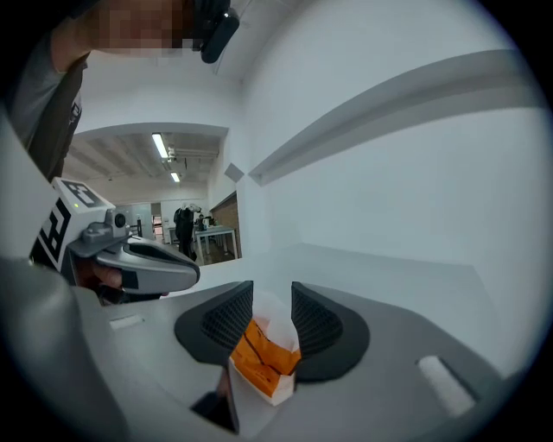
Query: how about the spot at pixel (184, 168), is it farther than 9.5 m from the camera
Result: Nope.
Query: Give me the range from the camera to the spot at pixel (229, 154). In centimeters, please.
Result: 147.3 cm.
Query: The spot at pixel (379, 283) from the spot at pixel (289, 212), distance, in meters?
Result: 0.884 m.
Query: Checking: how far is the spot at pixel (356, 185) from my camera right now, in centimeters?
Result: 63.0 cm.
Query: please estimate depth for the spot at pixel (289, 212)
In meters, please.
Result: 1.161 m.
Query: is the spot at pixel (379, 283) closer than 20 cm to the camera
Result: Nope.
